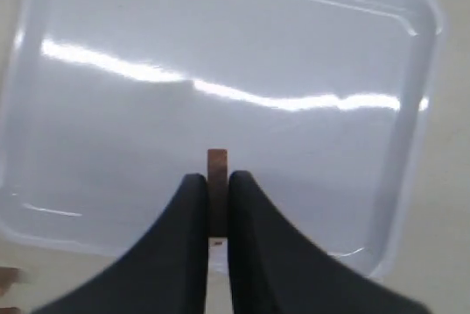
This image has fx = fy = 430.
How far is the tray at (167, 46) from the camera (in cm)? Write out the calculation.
Real size ≈ 26.1 cm
Edges: (9, 68), (416, 156)
Apparent size = √((416 - 9)² + (156 - 68)²) = 416 px
Distance = focal length · real size / apparent size = 430 · 26.1 / 416 = 27.0 cm
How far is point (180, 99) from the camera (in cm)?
27.0
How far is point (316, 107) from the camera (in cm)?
27.8
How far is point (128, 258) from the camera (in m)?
0.074
